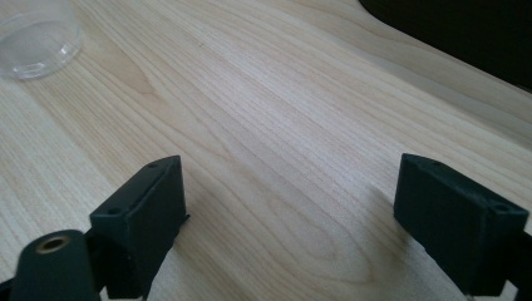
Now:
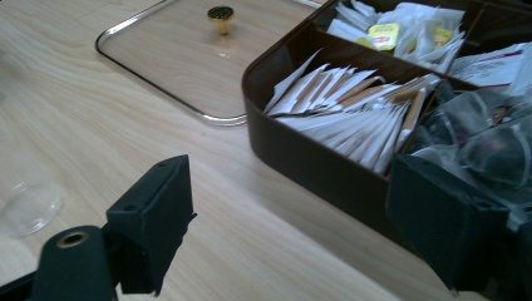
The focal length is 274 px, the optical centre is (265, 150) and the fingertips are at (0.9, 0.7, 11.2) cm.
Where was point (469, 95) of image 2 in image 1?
out of view
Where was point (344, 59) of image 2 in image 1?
out of view
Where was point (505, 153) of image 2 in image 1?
out of view
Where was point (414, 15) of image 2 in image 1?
out of view
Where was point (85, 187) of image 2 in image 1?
[115, 30]
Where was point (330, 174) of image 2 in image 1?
out of view
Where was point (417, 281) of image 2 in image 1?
out of view
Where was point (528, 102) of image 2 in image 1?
out of view
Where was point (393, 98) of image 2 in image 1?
out of view
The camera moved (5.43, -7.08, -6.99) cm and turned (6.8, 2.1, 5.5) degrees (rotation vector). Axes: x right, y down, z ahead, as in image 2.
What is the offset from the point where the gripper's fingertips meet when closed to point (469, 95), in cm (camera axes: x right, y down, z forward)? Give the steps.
Match in image 1: out of view, so can't triangulate
Estimated depth ≈ 18.5 cm
Right of the camera ≈ 14.0 cm
Down from the camera ≈ -3.7 cm
From the fingertips = (right, down, depth) - fingertips = (14.0, -3.7, 18.5) - (0.9, 0.7, 11.2) = (13.1, -4.4, 7.3) cm
If I closed now, would that point be between the fingertips? no
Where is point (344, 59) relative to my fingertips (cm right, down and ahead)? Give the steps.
Match in image 1: out of view, so can't triangulate
Estimated depth ≈ 25.4 cm
Right of the camera = (x - centre x) * depth / focal length = (344 - 265) * 25.4 / 274 = 7.3 cm
Down from the camera = (y - centre y) * depth / focal length = (59 - 150) * 25.4 / 274 = -8.4 cm
From the fingertips = (right, down, depth) - fingertips = (7.3, -8.4, 25.4) - (0.9, 0.7, 11.2) = (6.4, -9.1, 14.2) cm
If I closed now, would that point be between the fingertips? no
